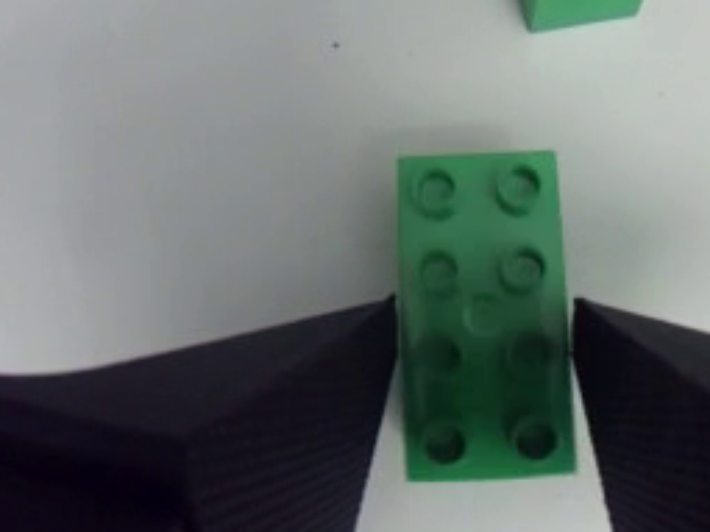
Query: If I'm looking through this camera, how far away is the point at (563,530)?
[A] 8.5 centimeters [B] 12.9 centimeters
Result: B
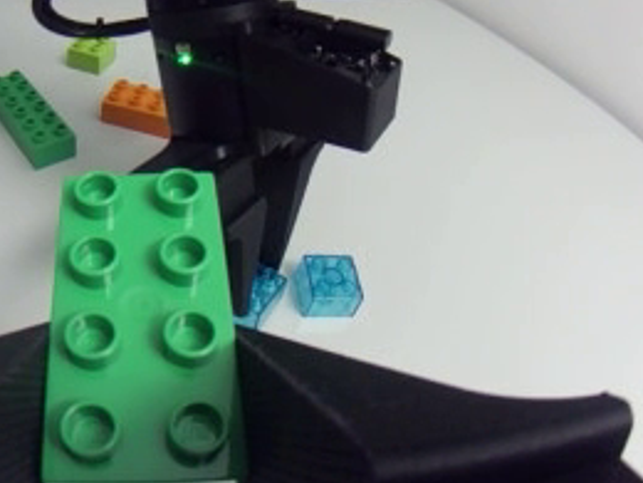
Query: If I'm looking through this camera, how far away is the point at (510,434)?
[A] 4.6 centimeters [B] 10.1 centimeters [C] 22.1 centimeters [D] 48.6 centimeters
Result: A
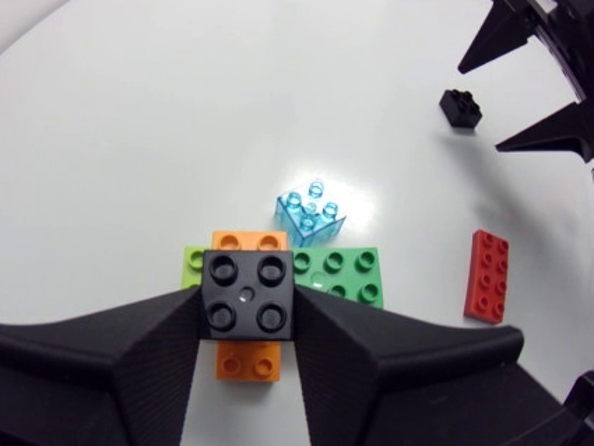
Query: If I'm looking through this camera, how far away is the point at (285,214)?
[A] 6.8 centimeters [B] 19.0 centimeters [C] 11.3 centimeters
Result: B
